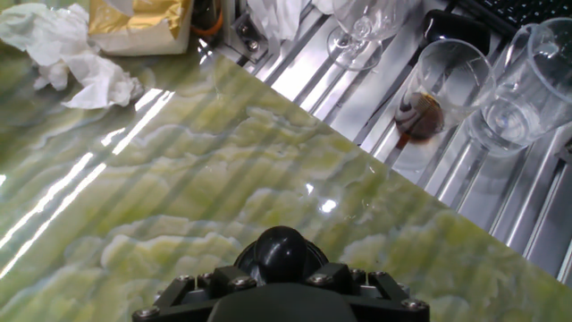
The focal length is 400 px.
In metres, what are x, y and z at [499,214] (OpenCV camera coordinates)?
(0.218, 0.059, 0.421)

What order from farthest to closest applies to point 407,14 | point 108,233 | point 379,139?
point 379,139 > point 407,14 > point 108,233

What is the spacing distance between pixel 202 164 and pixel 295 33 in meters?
0.181

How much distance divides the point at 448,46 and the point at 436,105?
5.9 cm

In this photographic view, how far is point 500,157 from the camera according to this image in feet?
1.466

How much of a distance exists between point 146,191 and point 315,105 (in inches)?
7.77

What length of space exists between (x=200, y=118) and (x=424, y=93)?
0.226 metres

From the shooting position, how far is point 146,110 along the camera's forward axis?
0.421 meters

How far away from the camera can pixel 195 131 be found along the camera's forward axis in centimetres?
41.8

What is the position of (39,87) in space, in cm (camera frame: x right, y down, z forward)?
(-25.2, -7.1, 41.1)

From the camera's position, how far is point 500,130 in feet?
1.397

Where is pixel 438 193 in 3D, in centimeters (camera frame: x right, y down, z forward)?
(15.6, 3.8, 42.2)

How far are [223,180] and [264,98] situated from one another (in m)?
0.103

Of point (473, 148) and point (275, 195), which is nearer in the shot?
point (275, 195)

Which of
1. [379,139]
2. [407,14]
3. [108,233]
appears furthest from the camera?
[379,139]

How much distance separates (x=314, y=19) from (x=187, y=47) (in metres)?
0.156

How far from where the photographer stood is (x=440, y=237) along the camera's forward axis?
40.4 cm

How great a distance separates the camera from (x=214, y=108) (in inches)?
16.94

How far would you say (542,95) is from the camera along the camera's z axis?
1.167 ft

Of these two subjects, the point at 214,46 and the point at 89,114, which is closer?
the point at 89,114

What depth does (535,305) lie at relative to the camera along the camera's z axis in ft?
1.275

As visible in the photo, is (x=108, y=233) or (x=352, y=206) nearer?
(x=108, y=233)

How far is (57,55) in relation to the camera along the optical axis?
40.3 cm
